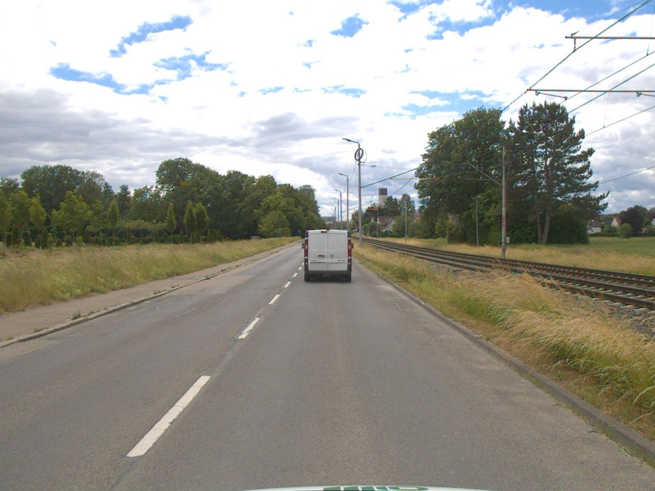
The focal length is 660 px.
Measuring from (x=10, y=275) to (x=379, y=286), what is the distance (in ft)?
39.4

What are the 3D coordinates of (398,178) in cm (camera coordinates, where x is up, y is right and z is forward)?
(512, 570, 5288)

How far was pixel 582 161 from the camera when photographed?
246 ft

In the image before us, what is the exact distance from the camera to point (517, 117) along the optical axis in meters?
77.1

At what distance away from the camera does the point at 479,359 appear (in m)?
8.83

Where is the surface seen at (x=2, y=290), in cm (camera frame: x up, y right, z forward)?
(-97, -728, 1497)

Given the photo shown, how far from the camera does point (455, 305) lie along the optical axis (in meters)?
14.6

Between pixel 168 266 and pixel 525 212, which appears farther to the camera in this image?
pixel 525 212

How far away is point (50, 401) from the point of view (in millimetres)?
6725

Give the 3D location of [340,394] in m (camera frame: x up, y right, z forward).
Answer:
(-1.49, 0.14, 6.94)

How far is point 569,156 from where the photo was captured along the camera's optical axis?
2921 inches

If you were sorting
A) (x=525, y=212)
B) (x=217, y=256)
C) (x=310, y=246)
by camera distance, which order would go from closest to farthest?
(x=310, y=246), (x=217, y=256), (x=525, y=212)

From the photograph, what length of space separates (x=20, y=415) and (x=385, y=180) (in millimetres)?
47817

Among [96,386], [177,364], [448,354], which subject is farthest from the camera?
[448,354]

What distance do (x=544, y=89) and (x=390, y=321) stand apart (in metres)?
11.2

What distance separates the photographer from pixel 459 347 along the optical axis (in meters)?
9.93

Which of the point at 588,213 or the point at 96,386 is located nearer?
the point at 96,386

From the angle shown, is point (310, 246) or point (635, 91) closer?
point (635, 91)

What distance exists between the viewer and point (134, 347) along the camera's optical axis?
10.3m

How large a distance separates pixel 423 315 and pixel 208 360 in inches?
264

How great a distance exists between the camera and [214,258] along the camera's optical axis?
43.5 meters

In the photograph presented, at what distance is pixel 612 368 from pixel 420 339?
5.48 m

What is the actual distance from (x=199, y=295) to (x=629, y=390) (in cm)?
1559
